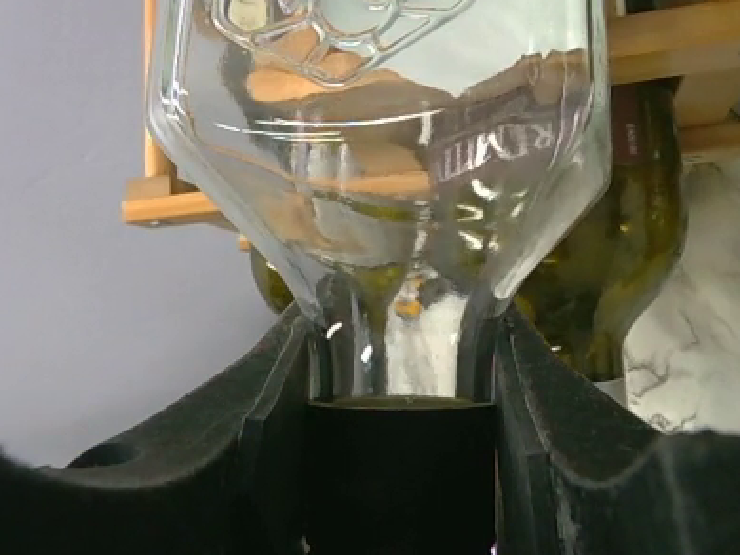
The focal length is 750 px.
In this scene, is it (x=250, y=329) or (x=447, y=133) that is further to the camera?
(x=250, y=329)

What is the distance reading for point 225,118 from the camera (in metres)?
0.12

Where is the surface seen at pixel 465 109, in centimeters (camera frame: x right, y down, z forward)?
(1.5, -2.6, 11.3)

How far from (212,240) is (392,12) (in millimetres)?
613

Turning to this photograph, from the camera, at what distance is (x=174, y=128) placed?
0.12 m

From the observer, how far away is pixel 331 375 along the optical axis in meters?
0.13

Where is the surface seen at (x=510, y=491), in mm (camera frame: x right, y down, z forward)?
(20, 30, 107)

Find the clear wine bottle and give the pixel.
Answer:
[381,35]

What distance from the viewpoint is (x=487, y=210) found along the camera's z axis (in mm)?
117

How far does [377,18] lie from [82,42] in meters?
0.54

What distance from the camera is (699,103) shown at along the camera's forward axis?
0.674 feet

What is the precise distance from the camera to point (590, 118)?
0.12m

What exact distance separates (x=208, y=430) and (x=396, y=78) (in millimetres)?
58

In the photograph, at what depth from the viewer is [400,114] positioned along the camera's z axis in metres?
0.11

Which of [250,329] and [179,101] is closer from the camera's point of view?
[179,101]

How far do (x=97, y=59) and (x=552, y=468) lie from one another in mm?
602

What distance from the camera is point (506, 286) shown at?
0.12m

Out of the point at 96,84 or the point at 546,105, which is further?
the point at 96,84
